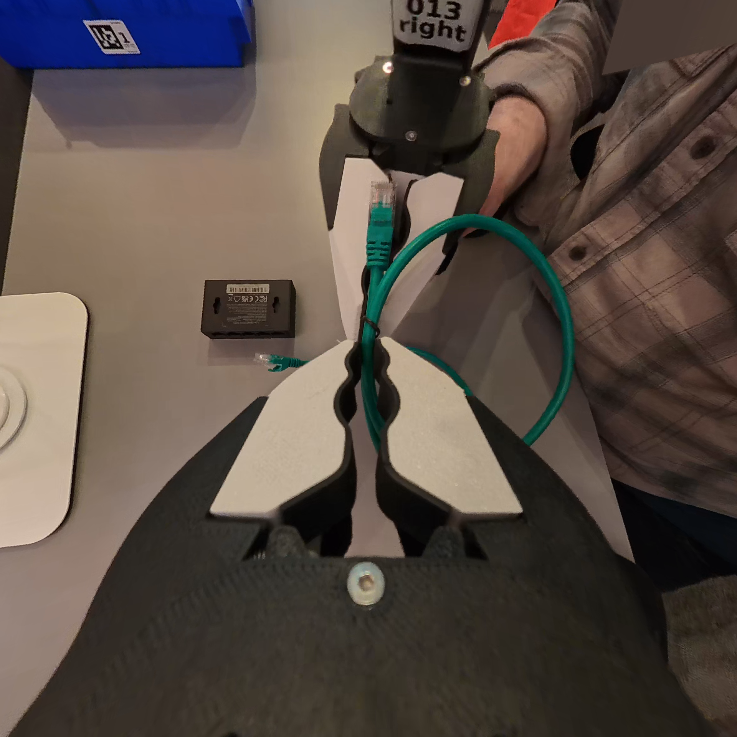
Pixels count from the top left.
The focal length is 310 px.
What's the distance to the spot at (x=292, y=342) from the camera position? Looks like 12.3 inches.
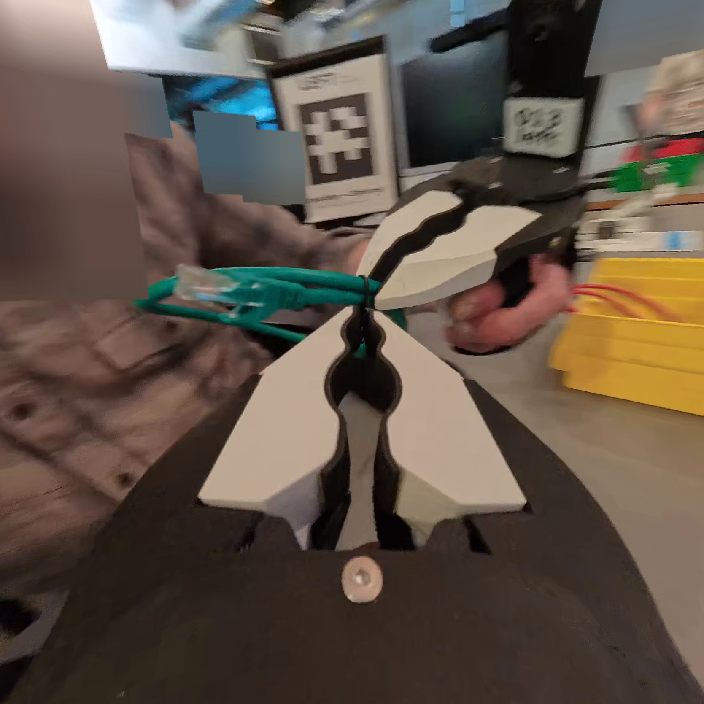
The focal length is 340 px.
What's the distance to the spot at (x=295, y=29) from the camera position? Looks like 181.9 inches.
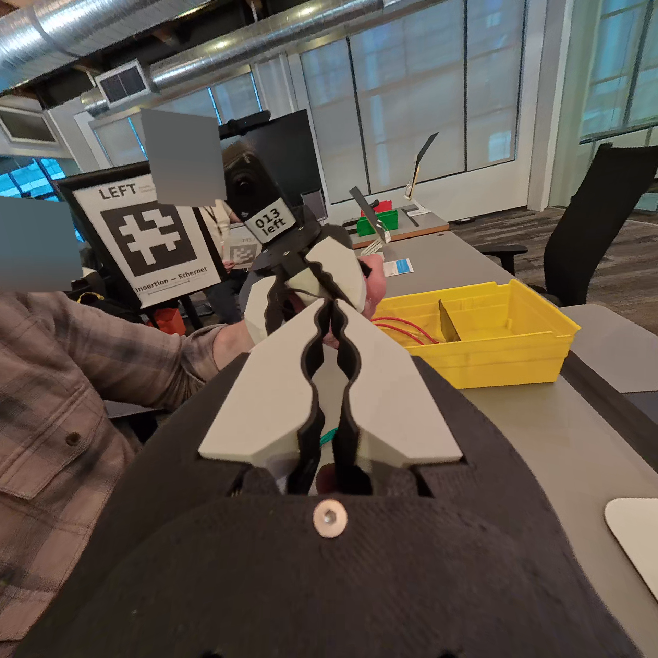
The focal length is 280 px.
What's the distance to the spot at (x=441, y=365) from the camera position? Looks like 17.2 inches.
